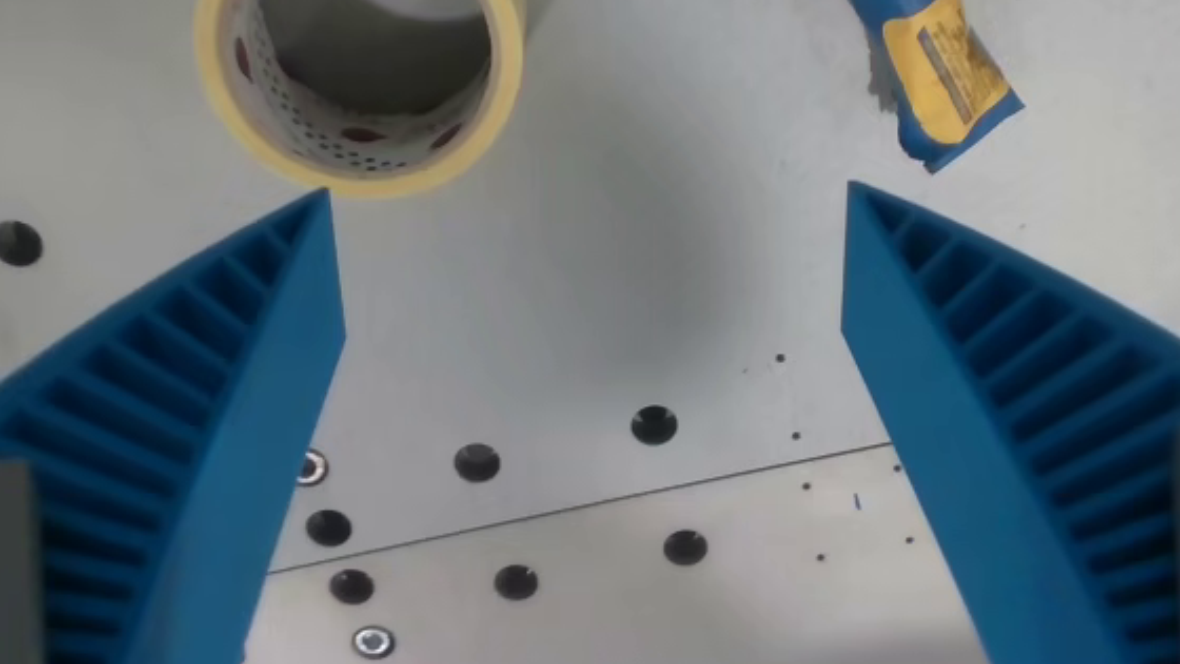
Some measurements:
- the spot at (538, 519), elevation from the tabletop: 0.0cm.
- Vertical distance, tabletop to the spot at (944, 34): 3.3cm.
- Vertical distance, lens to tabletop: 40.9cm.
